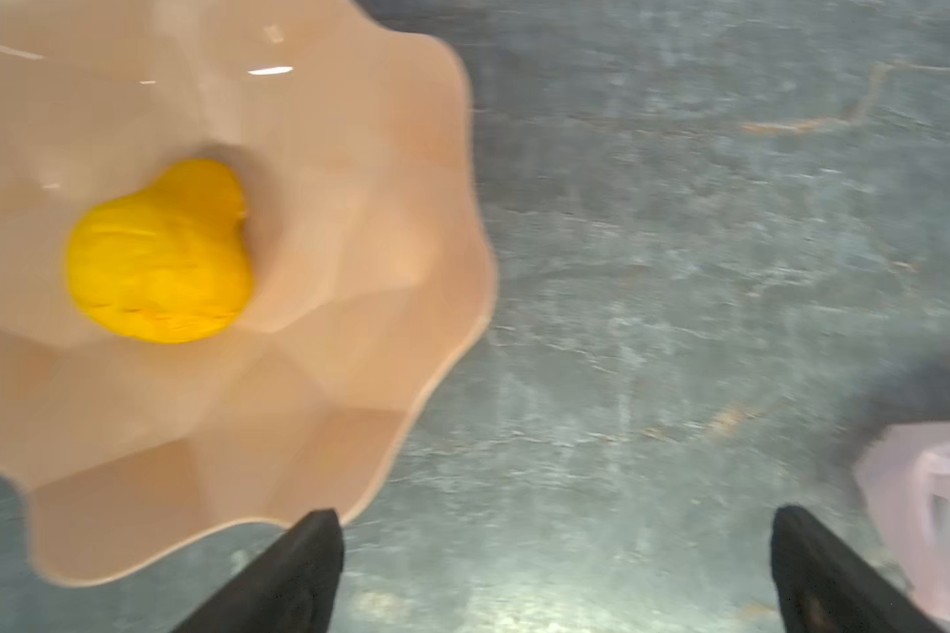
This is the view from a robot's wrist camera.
the yellow pear near (158, 254) lateral displacement from the fingertips: Left: 16 centimeters
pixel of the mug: Not in the image
pixel of the peach wavy-edged dish: (384, 374)
